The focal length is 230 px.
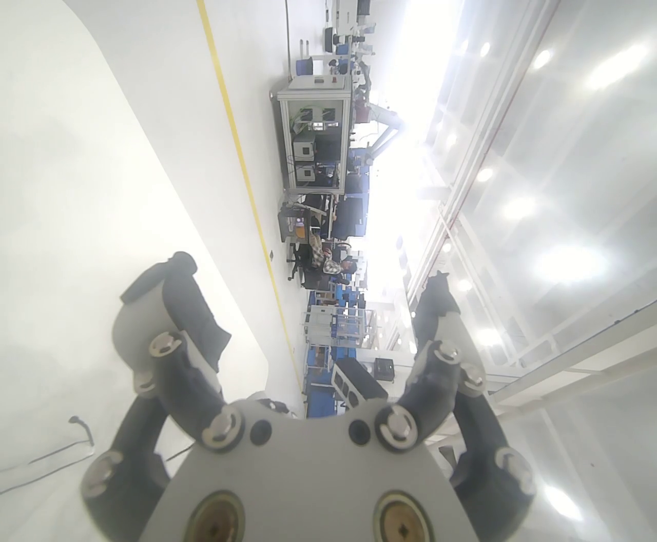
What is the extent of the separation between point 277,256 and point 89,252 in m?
2.90

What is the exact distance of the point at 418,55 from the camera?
5.17m

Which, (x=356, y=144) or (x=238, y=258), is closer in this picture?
(x=238, y=258)

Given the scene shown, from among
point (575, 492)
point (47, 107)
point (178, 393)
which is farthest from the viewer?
point (575, 492)

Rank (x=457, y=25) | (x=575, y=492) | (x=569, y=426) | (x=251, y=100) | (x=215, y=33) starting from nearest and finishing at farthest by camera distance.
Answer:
1. (x=215, y=33)
2. (x=251, y=100)
3. (x=575, y=492)
4. (x=569, y=426)
5. (x=457, y=25)

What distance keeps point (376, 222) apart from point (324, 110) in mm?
4021

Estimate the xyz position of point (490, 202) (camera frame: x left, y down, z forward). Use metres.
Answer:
(-3.998, -1.514, 5.239)

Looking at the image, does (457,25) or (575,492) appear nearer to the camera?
(575,492)

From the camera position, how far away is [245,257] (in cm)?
217.1

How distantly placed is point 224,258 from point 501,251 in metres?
5.70

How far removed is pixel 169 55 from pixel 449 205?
669.4cm

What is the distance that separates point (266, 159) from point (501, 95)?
5.49 m

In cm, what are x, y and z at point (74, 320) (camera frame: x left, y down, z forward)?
(24.1, 5.1, 22.8)

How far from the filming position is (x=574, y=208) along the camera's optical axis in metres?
3.69

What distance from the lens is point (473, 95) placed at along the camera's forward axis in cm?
549.5

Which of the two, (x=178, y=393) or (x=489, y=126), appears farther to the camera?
(x=489, y=126)

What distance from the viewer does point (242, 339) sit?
62.8 cm

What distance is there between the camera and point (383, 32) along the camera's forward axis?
4.91 meters

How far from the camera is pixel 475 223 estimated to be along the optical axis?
5.69 meters

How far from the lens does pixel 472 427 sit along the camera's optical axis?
7.3 centimetres

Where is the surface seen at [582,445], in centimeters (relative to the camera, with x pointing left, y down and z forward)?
(-373.9, 247.0, 321.5)

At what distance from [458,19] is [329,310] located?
22.792 ft

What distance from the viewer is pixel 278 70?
2723 mm
